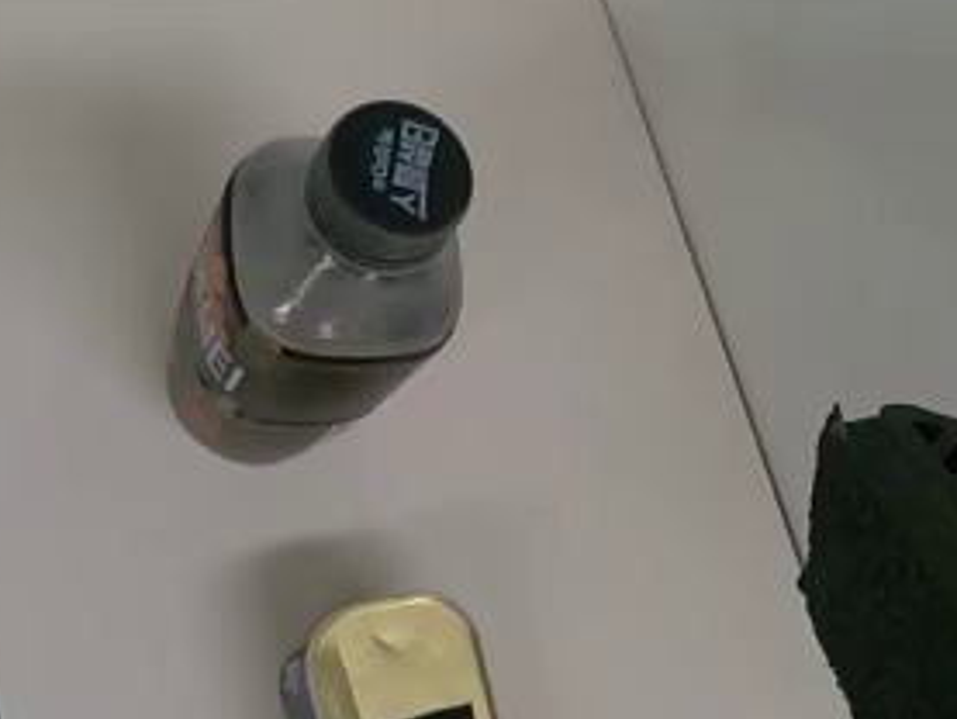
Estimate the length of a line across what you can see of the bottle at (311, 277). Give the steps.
Real span ≈ 7.3 cm
Opposite edges: (204, 242), (453, 325)
Span in the image = √((453 − 204)² + (325 − 242)²) = 262 px
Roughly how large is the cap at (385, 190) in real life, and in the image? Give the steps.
Real span ≈ 4.2 cm
Opposite edges: (351, 261), (425, 112)
Span in the image = √((425 − 351)² + (261 − 112)²) = 166 px
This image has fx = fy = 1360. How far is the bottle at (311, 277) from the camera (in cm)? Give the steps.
Distance = focal length × real span / span in the image = 1360 × 7.3 / 262 = 37.9 cm
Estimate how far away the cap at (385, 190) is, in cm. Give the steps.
Distance = focal length × real span / span in the image = 1360 × 4.2 / 166 = 34.4 cm
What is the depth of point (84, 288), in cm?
47.2
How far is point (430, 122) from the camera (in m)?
0.34
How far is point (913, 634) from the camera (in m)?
0.09
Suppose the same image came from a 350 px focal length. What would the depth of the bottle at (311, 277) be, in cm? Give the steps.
Distance = focal length × real span / span in the image = 350 × 7.3 / 262 = 9.8 cm
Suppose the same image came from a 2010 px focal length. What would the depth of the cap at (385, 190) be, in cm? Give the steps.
Distance = focal length × real span / span in the image = 2010 × 4.2 / 166 = 50.9 cm
